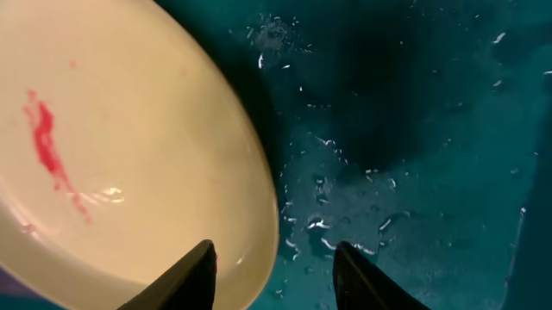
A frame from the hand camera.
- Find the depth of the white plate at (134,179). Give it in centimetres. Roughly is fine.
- Close to 13 centimeters.
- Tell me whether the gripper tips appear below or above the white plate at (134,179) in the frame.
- In the frame, the gripper tips are below the white plate at (134,179).
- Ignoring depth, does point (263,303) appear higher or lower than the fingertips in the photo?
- In the photo, point (263,303) appears lower than the fingertips.
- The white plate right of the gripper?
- Nope.
